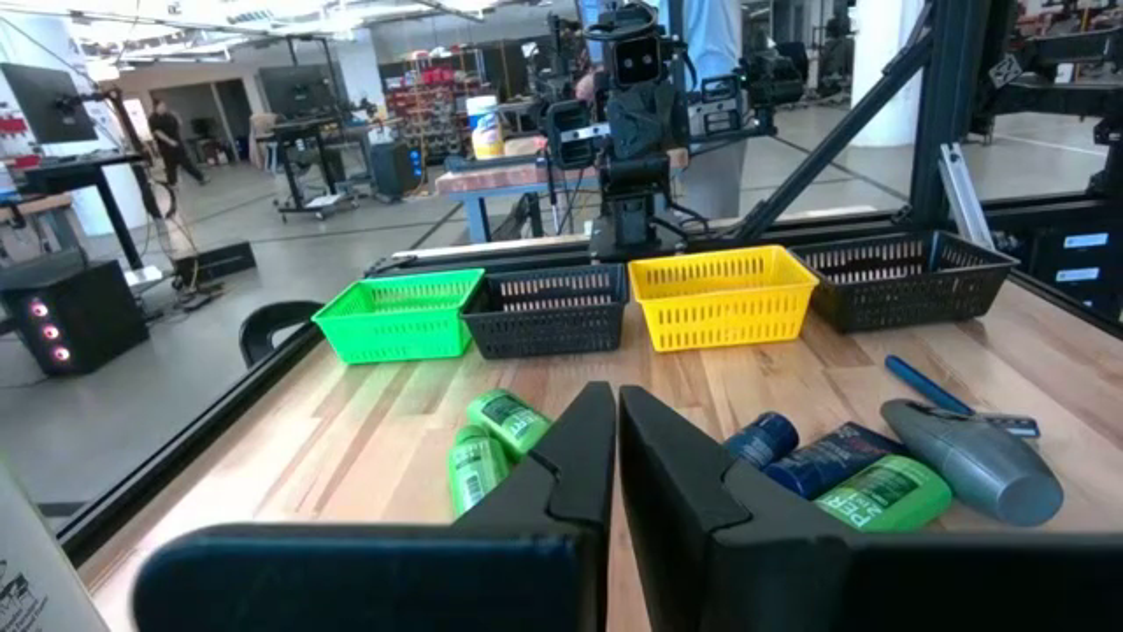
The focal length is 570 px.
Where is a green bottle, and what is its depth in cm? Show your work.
Pixel: (478, 464)
Endpoints: (449, 484), (496, 442)
Span in the image = √((496 − 449)² + (484 − 442)²) = 63 px
Physical span ≈ 4.3 cm
Distance from the camera = focal length × physical span / span in the image = 570 × 4.3 / 63 = 38.9 cm
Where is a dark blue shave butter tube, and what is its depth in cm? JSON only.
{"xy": [851, 448], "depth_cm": 34.5}
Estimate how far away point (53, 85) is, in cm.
342.3
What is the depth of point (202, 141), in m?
4.752
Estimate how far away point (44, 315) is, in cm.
290.7
